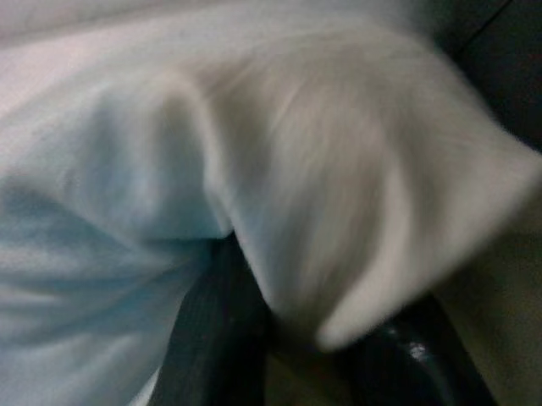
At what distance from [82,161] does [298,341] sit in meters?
0.052

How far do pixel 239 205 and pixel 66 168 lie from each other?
3.5 cm

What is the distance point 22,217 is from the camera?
2.86 inches

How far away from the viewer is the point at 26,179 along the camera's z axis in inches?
2.64

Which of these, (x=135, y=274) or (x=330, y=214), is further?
(x=135, y=274)

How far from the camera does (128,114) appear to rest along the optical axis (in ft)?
0.202

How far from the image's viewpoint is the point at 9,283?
0.083 metres

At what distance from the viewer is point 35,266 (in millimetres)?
80

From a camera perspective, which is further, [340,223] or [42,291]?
[42,291]

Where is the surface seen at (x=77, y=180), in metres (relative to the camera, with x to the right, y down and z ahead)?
(-0.037, -0.004, 0.065)

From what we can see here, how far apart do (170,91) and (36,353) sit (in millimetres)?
80

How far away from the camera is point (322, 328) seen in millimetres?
60

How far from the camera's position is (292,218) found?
0.058 meters

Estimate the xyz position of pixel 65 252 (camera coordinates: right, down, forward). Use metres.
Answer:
(-0.046, 0.012, 0.077)

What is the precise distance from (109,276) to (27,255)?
1.9 cm

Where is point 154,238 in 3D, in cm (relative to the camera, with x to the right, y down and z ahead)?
(-2.4, 0.8, 7.0)

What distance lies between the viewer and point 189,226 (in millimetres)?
66

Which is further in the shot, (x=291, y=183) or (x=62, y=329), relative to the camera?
(x=62, y=329)

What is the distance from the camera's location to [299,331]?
61mm

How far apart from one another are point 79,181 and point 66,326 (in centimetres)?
4.5
